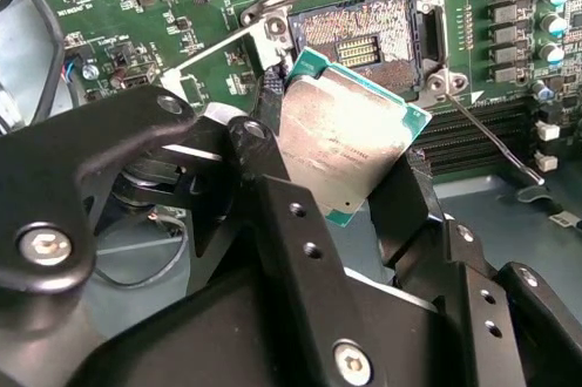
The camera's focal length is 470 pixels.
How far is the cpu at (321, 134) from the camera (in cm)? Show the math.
Physical size ≈ 3.9 cm
Endpoints: (281, 112), (387, 170)
Size in the image = √((387 - 281)² + (170 - 112)²) = 121 px
Depth = focal length × physical size / size in the image = 470 × 3.9 / 121 = 15.1 cm
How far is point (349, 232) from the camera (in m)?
0.261
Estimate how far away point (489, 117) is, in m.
0.249
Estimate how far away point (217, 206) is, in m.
0.115
